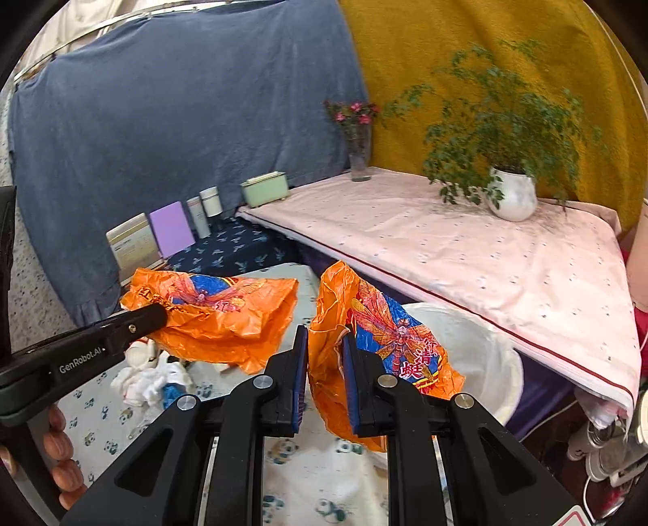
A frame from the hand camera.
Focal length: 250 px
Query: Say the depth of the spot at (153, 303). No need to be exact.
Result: 15 cm
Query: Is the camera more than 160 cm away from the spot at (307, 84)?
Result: Nope
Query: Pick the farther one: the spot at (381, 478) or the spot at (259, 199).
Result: The spot at (259, 199)
